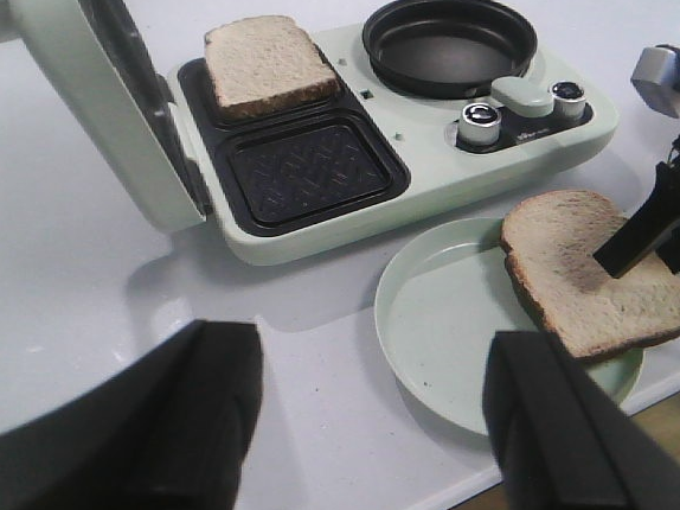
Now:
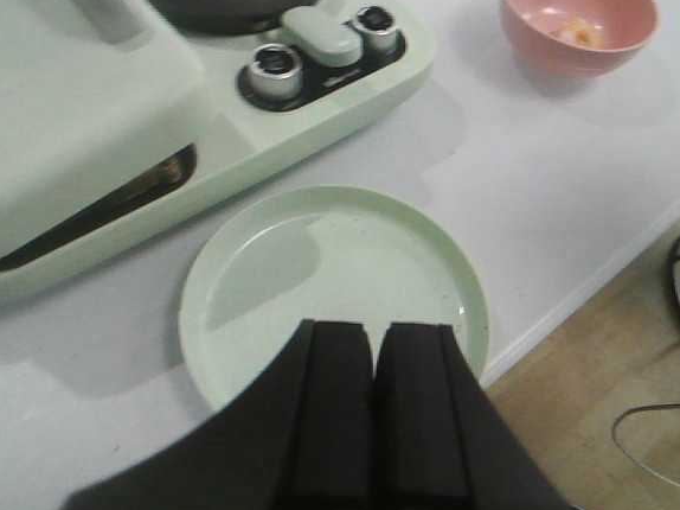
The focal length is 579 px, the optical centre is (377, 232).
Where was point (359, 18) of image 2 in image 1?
[554, 89]
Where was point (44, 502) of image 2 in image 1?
[257, 416]
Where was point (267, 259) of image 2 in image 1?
[449, 271]
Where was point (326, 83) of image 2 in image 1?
[519, 137]
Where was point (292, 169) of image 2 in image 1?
[477, 207]
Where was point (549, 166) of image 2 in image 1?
out of view
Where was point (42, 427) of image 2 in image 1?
[264, 362]
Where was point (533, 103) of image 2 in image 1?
out of view
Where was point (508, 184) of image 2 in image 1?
hidden
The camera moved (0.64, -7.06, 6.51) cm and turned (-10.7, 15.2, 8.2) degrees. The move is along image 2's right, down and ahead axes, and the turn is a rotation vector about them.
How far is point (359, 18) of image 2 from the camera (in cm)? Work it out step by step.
Same point in image 1: (554, 89)
Lens distortion: small
Corrected for the turn = (554, 89) rotated by (10.7, -15.2, -8.2) degrees = (371, -38)
Parallax in y = -38 - 18 = -56 px
Pixels from centre = -38 - 232 = -270 px
Depth = (focal length * move down - pixels from centre * move ahead) / parallax = (579 * (-7.06) - (-270) * 6.51) / (-56) = (-4087.74 - (-1757.7)) / (-56) = -2330.04 / (-56) = 41.6 cm
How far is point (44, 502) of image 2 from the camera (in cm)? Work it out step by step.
Same point in image 1: (257, 416)
Lens distortion: small
Corrected for the turn = (257, 416) rotated by (10.7, -15.2, -8.2) degrees = (115, 340)
Parallax in y = 340 - 502 = -162 px
Pixels from centre = 340 - 232 = 108 px
Depth = (focal length * move down - pixels from centre * move ahead) / parallax = (579 * (-7.06) - 108 * 6.51) / (-162) = (-4087.74 - 703.08) / (-162) = -4790.82 / (-162) = 29.6 cm
